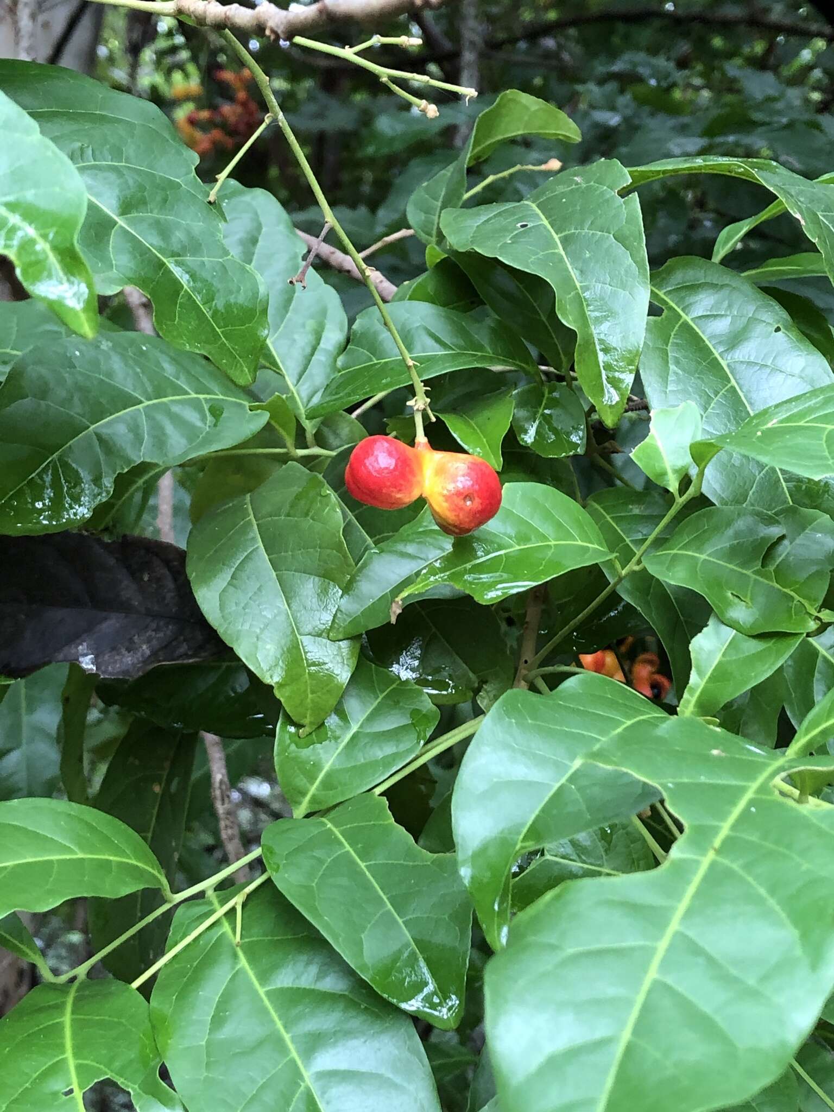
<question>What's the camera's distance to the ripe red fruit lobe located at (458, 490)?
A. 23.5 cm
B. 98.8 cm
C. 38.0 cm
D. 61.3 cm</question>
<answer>A. 23.5 cm</answer>
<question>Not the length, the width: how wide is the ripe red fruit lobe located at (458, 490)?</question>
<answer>1.6 cm</answer>
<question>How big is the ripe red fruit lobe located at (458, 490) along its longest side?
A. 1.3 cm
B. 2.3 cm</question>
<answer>B. 2.3 cm</answer>
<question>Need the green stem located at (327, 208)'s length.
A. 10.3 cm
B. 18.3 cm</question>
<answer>A. 10.3 cm</answer>
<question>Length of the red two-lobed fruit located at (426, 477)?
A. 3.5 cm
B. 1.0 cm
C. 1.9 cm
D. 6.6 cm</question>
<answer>A. 3.5 cm</answer>
